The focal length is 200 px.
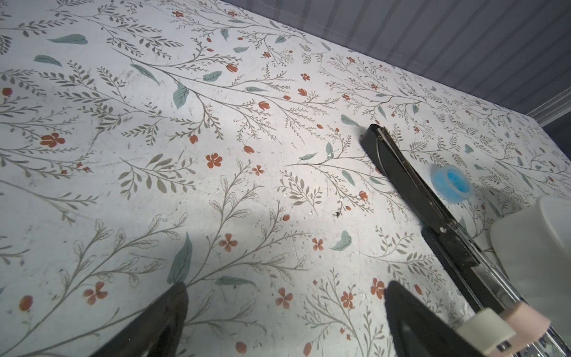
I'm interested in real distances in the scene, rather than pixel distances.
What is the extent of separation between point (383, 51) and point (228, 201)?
51.4cm

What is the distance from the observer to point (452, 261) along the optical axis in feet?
0.726

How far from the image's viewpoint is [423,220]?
0.823 ft

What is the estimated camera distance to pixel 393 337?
8.7 cm

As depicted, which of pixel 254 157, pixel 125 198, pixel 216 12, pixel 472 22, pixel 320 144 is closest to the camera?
pixel 125 198

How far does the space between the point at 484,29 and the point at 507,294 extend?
526 millimetres

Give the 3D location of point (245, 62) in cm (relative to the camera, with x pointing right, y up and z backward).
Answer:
(-6.1, 16.2, -29.9)

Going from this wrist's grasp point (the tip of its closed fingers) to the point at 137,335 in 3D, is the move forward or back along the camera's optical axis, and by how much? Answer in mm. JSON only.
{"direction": "back", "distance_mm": 30}

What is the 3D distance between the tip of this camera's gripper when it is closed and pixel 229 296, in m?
0.079

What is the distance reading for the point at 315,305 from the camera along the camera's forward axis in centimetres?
16.7

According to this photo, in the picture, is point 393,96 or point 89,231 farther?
point 393,96

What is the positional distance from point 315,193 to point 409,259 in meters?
0.122

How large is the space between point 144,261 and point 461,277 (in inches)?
12.01

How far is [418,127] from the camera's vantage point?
0.358m

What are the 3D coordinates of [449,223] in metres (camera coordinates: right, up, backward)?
(0.181, -0.047, -0.222)

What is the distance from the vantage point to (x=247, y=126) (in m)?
0.239

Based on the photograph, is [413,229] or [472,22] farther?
[472,22]

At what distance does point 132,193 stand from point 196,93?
13.1 centimetres

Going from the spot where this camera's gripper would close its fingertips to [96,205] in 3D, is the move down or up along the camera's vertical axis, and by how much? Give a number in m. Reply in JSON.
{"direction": "up", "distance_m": 0.031}

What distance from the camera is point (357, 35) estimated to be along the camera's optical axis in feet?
1.494

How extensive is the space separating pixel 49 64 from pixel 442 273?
1.508 ft

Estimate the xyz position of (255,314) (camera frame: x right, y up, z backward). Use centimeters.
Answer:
(-2.3, -9.6, -15.2)

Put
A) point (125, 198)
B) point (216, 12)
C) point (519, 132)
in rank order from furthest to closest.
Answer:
point (519, 132)
point (216, 12)
point (125, 198)

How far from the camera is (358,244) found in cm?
20.7

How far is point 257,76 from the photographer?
29.1cm

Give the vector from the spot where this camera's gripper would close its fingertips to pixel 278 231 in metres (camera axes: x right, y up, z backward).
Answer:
(-0.006, 0.004, -0.094)

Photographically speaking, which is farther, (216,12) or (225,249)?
(216,12)
